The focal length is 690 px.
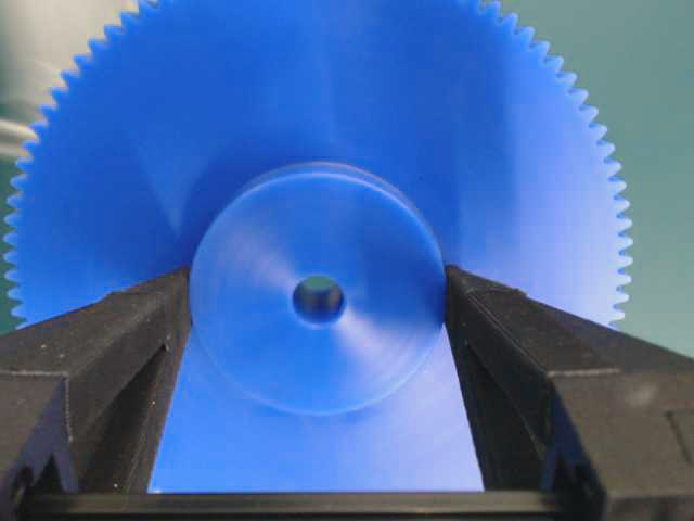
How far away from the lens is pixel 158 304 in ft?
0.456

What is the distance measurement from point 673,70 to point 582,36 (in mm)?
40

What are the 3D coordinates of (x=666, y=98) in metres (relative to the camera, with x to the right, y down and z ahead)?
(0.138, -0.065, 0.285)

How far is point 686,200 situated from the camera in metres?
0.288

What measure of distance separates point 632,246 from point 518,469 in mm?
197

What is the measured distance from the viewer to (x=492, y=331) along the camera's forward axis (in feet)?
0.399

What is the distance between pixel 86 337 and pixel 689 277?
260 mm

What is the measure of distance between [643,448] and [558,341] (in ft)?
0.079

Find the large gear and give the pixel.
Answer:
(316, 185)

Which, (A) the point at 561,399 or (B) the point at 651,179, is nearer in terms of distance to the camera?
(A) the point at 561,399

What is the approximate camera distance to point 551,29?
285 millimetres

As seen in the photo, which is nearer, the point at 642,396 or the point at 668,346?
the point at 642,396

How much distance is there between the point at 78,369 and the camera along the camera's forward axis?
103mm

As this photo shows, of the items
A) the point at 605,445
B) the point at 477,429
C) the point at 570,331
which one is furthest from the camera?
the point at 477,429

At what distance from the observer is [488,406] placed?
13.4 centimetres

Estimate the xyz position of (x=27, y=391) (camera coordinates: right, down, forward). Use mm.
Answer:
(-42, 18, 94)

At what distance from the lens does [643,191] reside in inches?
11.38

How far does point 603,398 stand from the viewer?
9.1 centimetres
